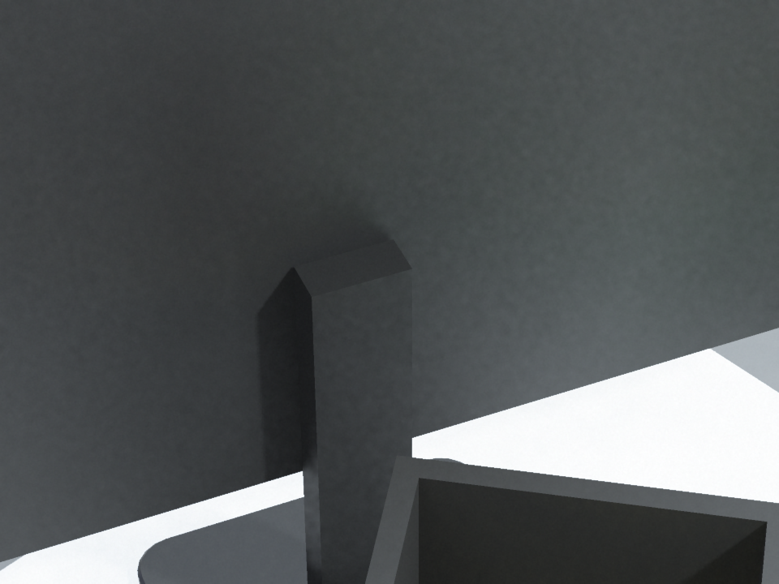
Operator: Work out how far pixel <156, 557> is from the camera's viewpoint.
A. 2.1 m B. 1.5 m C. 3.0 m
Robot: B
Operator: Between pixel <253, 565> and pixel <469, 579>, what's the distance?
A. 0.5 m B. 0.2 m
Robot: B
Operator: Is pixel <180, 236> further back in the scene than pixel <746, 409>?
A. Yes B. No
Robot: B
Operator: closest to cam between pixel <88, 145> and pixel <253, 565>?
A. pixel <88, 145> B. pixel <253, 565>
Robot: A
Operator: camera to pixel <469, 579> distance pls
A. 0.6 m B. 5.6 m C. 2.7 m D. 1.3 m
Robot: D
